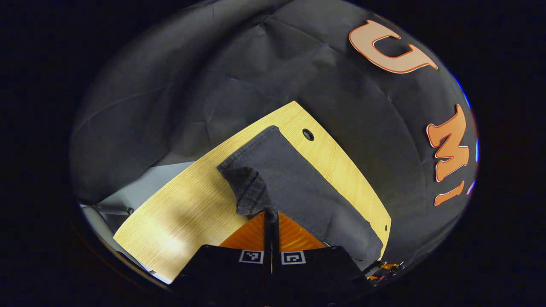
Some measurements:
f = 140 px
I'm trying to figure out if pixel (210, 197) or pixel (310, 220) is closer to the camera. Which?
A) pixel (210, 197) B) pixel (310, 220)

A) pixel (210, 197)

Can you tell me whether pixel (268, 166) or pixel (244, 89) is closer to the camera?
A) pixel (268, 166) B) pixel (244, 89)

A) pixel (268, 166)

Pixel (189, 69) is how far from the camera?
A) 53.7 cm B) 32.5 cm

B) 32.5 cm

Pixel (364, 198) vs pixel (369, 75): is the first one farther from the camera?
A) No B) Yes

B) Yes

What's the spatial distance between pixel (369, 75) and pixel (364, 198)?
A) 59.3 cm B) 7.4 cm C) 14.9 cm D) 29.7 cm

A) 59.3 cm

